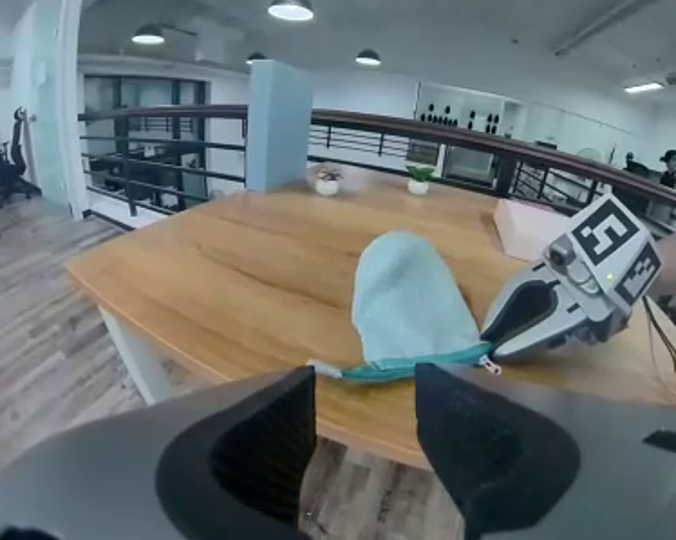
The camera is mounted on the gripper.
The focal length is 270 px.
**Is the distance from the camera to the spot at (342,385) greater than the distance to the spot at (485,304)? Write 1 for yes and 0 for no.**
0

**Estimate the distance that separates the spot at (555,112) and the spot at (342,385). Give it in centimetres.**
662.8

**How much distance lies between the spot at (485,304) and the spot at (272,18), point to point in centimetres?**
662.3

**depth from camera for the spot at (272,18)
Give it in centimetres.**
418.4

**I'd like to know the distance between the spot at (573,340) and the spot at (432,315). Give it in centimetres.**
20.9

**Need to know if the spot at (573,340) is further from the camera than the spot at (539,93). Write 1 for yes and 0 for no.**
0

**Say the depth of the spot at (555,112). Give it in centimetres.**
399.0

